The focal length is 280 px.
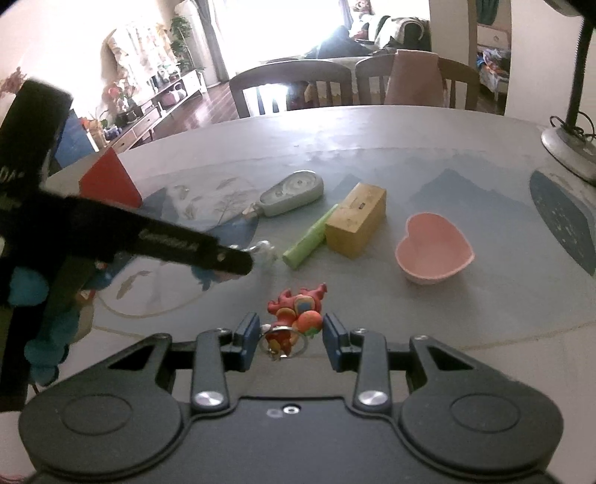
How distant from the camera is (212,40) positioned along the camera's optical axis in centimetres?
337.2

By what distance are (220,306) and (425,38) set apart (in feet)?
6.692

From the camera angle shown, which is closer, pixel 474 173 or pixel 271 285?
pixel 271 285

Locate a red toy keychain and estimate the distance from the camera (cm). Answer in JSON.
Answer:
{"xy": [296, 315], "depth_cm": 13.7}

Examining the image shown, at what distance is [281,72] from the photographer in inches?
31.45

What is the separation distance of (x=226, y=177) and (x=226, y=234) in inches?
4.76

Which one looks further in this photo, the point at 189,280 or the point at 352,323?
the point at 189,280

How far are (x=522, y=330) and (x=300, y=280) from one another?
8.07 inches

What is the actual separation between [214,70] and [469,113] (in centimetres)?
472.7

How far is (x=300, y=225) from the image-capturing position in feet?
0.946

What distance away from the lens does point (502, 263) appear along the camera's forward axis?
21.0 cm

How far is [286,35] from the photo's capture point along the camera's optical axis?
3.377 meters

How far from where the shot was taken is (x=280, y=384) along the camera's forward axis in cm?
18.9

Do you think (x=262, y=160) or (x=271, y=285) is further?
(x=262, y=160)

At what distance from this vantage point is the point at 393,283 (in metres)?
0.223

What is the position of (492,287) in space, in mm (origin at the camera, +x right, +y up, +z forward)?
(178, -27, 198)

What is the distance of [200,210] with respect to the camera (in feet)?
1.125

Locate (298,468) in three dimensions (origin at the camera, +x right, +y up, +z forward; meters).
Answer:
(0.001, -0.039, 0.040)
